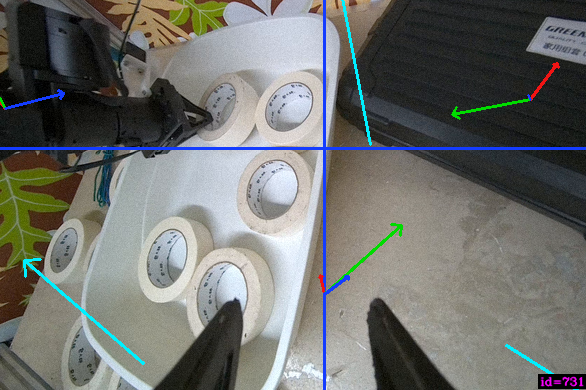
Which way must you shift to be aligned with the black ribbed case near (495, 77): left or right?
right
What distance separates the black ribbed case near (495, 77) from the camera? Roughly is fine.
approx. 23 centimetres
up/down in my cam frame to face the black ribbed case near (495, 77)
up
